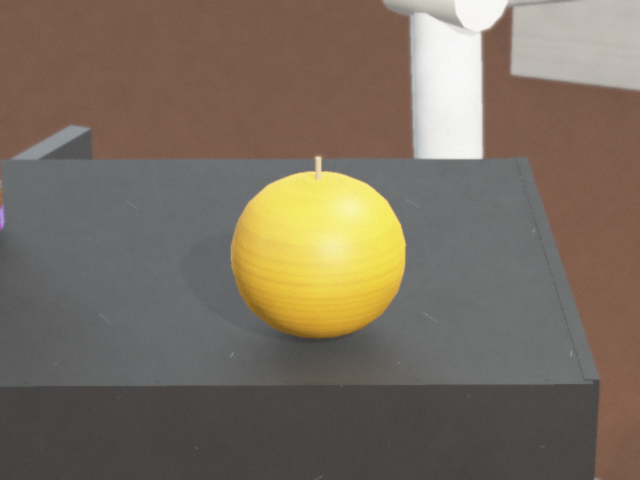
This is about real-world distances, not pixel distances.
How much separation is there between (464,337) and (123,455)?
163 mm

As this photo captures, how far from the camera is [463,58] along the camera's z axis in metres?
1.357

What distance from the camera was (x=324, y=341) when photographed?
34.78 inches

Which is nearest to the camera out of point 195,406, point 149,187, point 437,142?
point 195,406

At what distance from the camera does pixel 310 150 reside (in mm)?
4150

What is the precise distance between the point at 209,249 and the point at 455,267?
125 mm

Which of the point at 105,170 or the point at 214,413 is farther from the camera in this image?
the point at 105,170

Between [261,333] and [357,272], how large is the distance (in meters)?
0.067

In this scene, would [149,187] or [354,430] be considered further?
[149,187]

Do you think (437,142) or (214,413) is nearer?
(214,413)

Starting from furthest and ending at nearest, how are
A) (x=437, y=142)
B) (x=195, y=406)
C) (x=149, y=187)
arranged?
(x=437, y=142) > (x=149, y=187) > (x=195, y=406)

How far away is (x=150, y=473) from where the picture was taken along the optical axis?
85.6 cm

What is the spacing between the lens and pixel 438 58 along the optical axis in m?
1.355

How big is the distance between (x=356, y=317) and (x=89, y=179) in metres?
0.274

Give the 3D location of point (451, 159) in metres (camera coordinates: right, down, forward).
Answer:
(0.075, -0.046, 1.116)

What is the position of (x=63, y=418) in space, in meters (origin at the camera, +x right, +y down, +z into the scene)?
(-0.111, 0.077, 0.846)

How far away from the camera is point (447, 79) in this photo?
4.465ft

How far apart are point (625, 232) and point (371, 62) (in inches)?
48.23

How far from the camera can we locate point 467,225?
1.019 metres

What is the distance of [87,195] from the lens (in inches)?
41.76

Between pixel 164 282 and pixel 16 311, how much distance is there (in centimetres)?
7.5

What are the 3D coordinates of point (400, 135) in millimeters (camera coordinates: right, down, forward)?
(174, -226, 4243)

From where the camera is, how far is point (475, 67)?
1.368m
